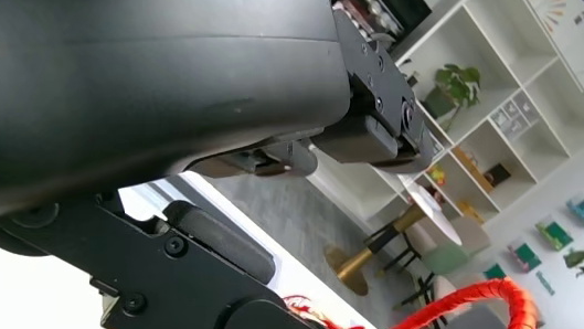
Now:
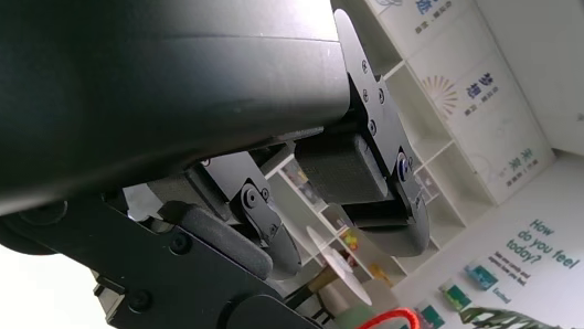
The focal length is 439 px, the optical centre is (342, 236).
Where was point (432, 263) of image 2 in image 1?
[527, 198]
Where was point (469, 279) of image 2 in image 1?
[572, 216]
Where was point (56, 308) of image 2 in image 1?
[99, 300]
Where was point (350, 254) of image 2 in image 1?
[437, 190]
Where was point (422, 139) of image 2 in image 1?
[520, 58]
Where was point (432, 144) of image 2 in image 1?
[532, 62]
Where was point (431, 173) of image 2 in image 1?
[529, 97]
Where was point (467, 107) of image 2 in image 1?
[578, 13]
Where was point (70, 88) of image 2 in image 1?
on the gripper
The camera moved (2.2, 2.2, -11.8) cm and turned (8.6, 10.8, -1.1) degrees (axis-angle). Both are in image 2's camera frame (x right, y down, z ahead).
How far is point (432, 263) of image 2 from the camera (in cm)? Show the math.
In image 1: (527, 198)
Lens distortion: small
Without the rotation = (527, 198) rotated by (-8.6, -10.8, 1.1) degrees = (435, 267)
Shift in y = 267 - 263 = 4 px, too small to triangulate
Depth by eye ≈ 393.8 cm
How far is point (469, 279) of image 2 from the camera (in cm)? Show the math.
In image 1: (572, 216)
Lens distortion: small
Without the rotation = (572, 216) rotated by (-8.6, -10.8, 1.1) degrees = (475, 285)
Shift in x = 475 - 469 = 6 px, too small to triangulate
Depth by eye ≈ 351.6 cm
